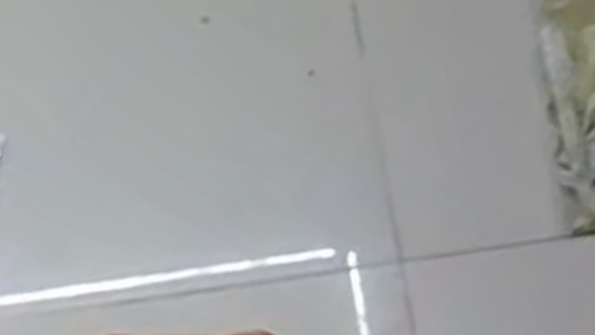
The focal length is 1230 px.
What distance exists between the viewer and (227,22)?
31.59 inches

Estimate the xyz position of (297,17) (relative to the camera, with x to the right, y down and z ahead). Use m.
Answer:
(0.001, -0.095, 0.797)

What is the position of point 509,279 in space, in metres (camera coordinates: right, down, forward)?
(0.121, 0.063, 0.694)

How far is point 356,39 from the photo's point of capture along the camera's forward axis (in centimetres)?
79.8

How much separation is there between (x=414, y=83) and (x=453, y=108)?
0.030m

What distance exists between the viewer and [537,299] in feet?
2.253

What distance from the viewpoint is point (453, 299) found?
0.688m

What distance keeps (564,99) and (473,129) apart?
5.9 centimetres

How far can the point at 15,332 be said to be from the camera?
70.2 centimetres

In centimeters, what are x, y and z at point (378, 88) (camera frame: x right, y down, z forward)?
(5.1, -4.9, 77.5)

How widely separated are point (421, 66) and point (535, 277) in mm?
165

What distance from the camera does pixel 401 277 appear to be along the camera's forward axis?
69.8 centimetres

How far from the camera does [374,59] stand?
788mm

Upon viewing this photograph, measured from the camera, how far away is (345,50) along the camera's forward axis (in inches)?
30.91

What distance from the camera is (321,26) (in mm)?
794

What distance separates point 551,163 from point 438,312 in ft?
0.395
